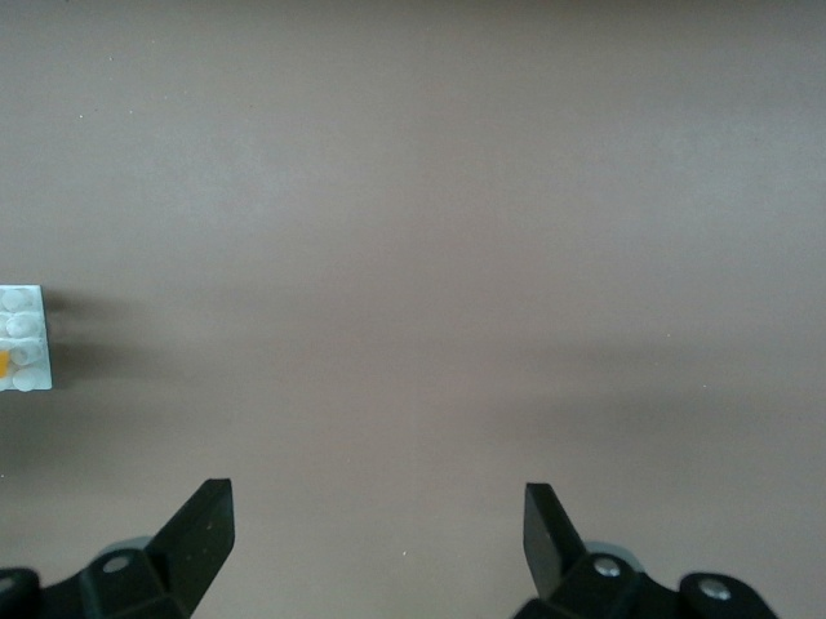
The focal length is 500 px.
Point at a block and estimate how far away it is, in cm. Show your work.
Position in the image: (23, 344)
Endpoints: (25, 285), (25, 391)
Size in pixels = 391 − 285 = 106 px
Actual size ≈ 12.7 cm
Depth = focal length × actual size / size in pixels = 500 × 12.7 / 106 = 59.9 cm
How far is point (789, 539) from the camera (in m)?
0.627
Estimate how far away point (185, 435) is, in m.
0.616
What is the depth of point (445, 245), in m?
0.578
